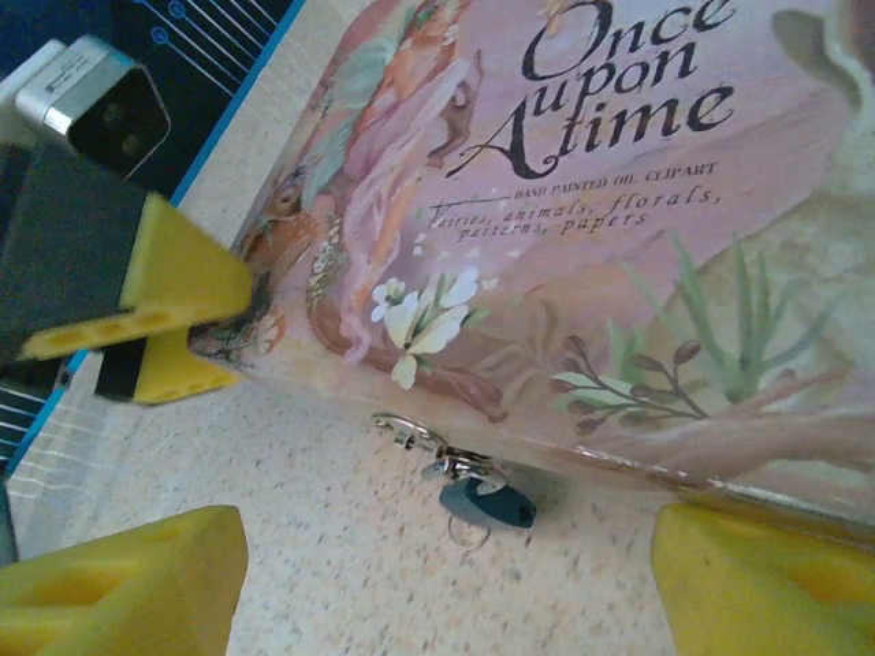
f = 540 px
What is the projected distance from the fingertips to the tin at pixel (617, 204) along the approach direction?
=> Close to 0.040 m.
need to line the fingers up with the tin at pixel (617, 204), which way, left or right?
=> Right, no doubt.
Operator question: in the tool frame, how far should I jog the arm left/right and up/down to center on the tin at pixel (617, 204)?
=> Shift 0.034 m right and 0.048 m up.
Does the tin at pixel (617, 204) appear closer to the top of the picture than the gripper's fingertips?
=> Yes.
